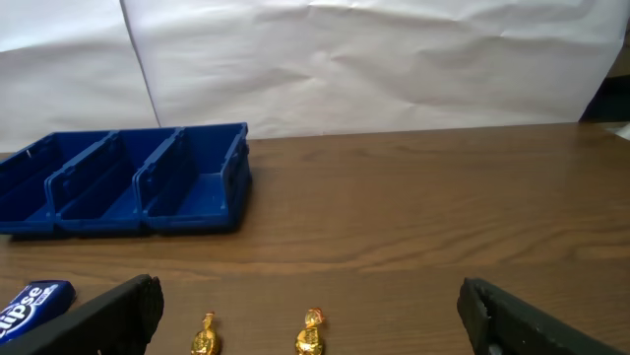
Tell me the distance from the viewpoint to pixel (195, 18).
around 0.512 meters
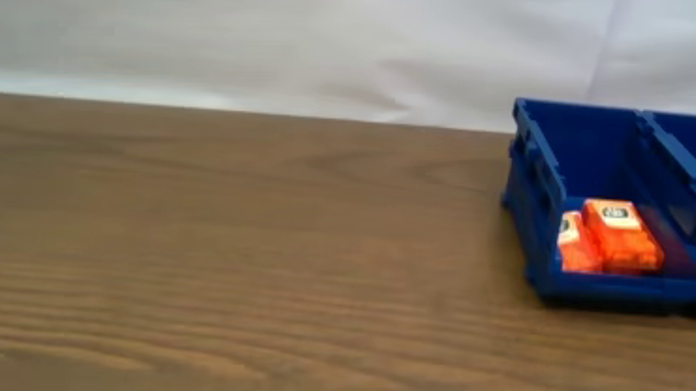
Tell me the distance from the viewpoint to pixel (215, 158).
around 0.537 meters
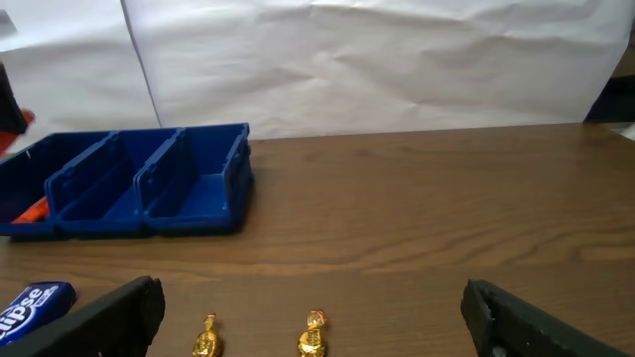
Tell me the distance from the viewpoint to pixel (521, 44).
around 0.528 meters
